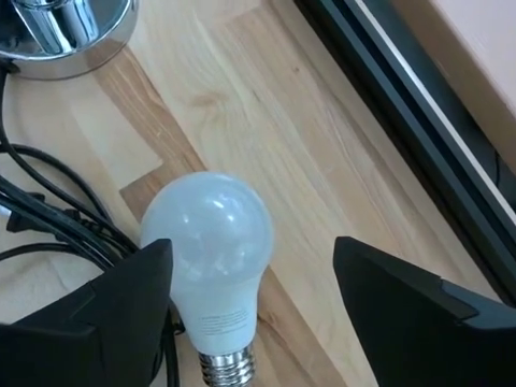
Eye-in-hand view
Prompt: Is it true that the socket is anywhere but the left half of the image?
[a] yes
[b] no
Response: b

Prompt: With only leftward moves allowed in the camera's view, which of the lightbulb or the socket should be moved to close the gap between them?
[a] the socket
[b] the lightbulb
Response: b

